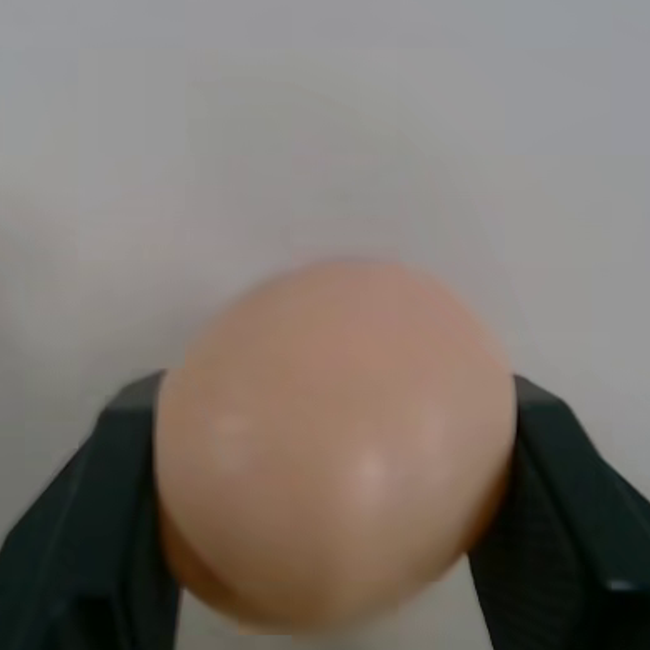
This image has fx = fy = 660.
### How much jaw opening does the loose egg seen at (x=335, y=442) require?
3.8 centimeters wide.

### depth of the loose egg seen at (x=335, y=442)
I'd estimate 6.2 centimeters.

